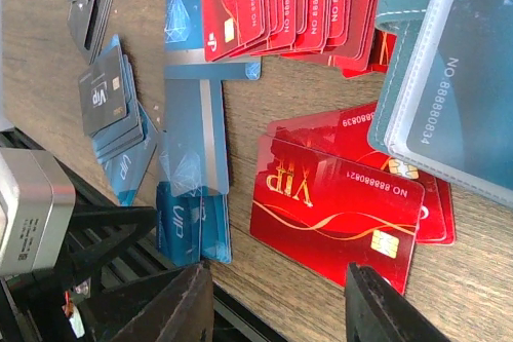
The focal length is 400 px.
If the gripper must move away from the blue card located at (195, 101), should it shift right or left in this view? right
A mislabeled point sits on the blue card located at (195, 101) although it was supposed to mark the red card located at (331, 212). Is the mistake an offset to the left or right? left
